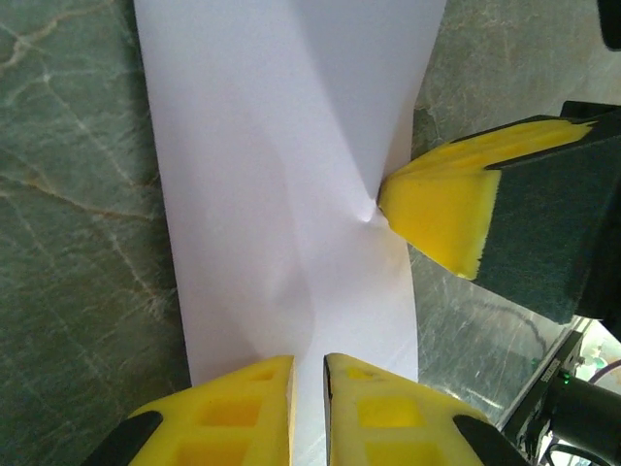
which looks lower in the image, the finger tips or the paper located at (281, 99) the finger tips
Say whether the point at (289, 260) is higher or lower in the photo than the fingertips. higher
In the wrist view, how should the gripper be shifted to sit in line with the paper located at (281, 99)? left: 0.008 m and up: 0.061 m
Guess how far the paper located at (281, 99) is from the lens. around 0.096 m
